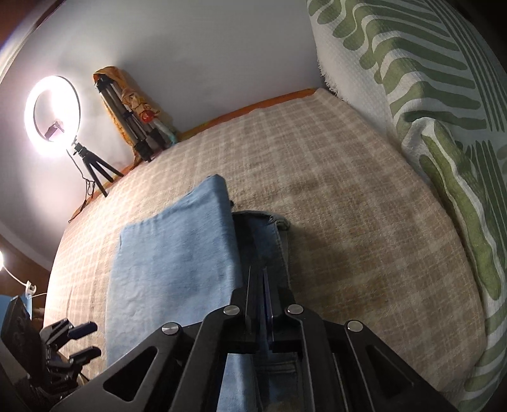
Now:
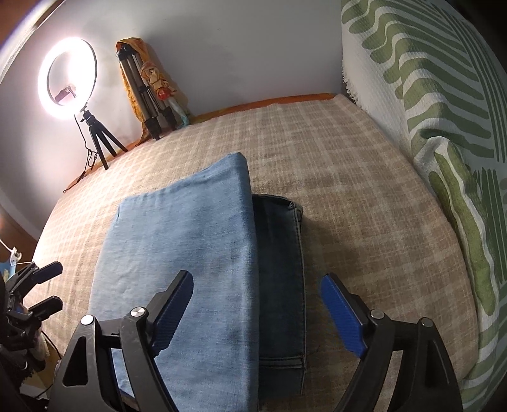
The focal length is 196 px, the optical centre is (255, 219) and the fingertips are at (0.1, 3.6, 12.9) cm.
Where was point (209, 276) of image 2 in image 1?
[202, 296]
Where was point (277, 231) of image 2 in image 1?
[261, 245]
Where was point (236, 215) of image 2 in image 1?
[218, 237]
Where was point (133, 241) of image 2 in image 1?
[136, 267]
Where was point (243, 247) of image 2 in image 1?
[227, 267]
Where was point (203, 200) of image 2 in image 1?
[190, 224]
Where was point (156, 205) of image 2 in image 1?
[152, 231]
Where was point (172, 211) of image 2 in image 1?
[165, 236]
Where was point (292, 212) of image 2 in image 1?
[272, 226]
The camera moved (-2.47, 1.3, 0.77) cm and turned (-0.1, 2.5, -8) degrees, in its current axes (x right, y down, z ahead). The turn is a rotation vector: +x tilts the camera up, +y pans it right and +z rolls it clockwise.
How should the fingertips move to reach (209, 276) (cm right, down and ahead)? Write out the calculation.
Match in image 1: (202, 296)
Lens distortion: too large to triangulate
Depth by eye: about 14.4 cm
Right of the camera: about -3.5 cm
Down from the camera: about 4.4 cm
From the fingertips = (right, down, depth) - fingertips = (-3.5, 4.4, 14.4) - (0.1, 3.6, 12.9) = (-3.6, 0.8, 1.5) cm
Between the fingers? maybe
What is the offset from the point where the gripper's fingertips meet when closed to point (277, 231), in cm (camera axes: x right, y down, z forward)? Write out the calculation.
Match in image 1: (261, 245)
Lens distortion: small
Corrected for the turn = (261, 245) rotated by (0.1, -2.5, 8) degrees = (249, 245)
Shift in x = 249 - 277 = -28 px
Pixels from centre = 249 - 255 = -6 px
Depth = (focal length * move right - pixels from centre * move ahead) / shift = (196 * (-2.47) - (-6) * 0.77) / (-28) = (-484.12 - (-4.62)) / (-28) = -479.5 / (-28) = 17.1 cm
Right of the camera = (x - centre x) * depth / focal length = (277 - 255) * 17.1 / 196 = 1.9 cm
Down from the camera = (y - centre y) * depth / focal length = (231 - 219) * 17.1 / 196 = 1.0 cm
From the fingertips = (right, down, depth) - fingertips = (1.9, 1.0, 17.1) - (0.1, 3.6, 12.9) = (1.8, -2.6, 4.2) cm
Between the fingers? no
